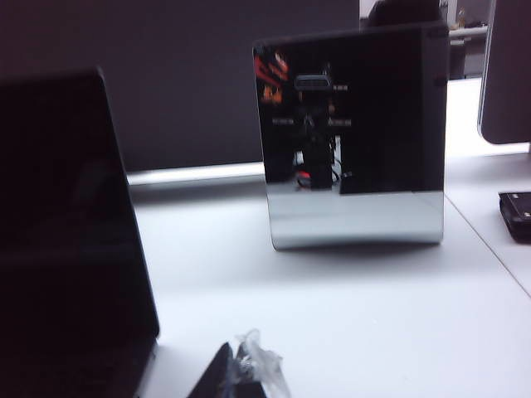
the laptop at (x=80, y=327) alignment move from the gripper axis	left: 15 cm, then down: 18 cm
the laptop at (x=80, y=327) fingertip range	28 cm
